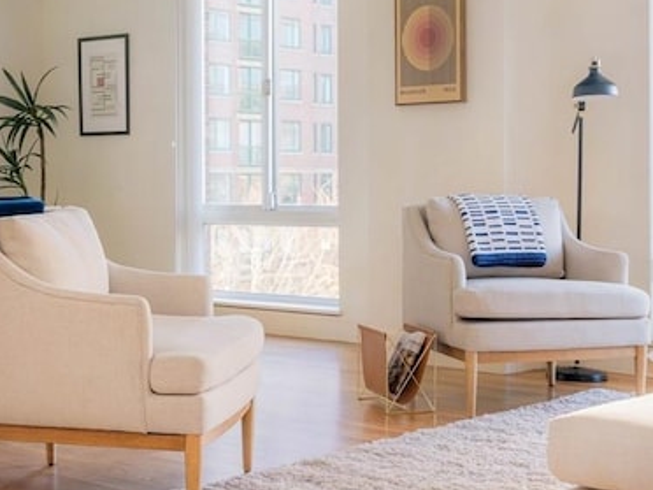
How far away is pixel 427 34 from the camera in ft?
20.4

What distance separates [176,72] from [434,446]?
4.51m

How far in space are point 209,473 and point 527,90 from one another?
3042 millimetres

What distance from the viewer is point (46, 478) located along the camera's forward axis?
3.83 metres

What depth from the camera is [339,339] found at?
23.4 feet

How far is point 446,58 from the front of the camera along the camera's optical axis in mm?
6152

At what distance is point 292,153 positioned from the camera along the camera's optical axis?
7.54 m

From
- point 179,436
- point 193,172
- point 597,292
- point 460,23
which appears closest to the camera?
point 179,436

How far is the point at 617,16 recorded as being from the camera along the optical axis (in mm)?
5987

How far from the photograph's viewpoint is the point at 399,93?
6.37 m

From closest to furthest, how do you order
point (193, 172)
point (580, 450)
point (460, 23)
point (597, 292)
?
point (580, 450) → point (597, 292) → point (460, 23) → point (193, 172)

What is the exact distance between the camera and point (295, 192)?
7530mm

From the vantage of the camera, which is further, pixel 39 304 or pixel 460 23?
pixel 460 23

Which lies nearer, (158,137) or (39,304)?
(39,304)

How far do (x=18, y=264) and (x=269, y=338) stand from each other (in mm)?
3930

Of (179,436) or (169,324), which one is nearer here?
(179,436)

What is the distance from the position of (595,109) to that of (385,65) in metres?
1.16

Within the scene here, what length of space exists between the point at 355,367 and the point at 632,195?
5.37ft

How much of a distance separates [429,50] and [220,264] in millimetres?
2501

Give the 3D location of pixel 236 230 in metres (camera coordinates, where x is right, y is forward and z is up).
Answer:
(-0.60, 7.94, 0.09)

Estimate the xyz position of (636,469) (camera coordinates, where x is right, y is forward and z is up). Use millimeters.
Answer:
(599, 2320, -435)

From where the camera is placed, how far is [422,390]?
17.7 ft

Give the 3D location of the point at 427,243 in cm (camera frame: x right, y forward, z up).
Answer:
(43, 505, 1)
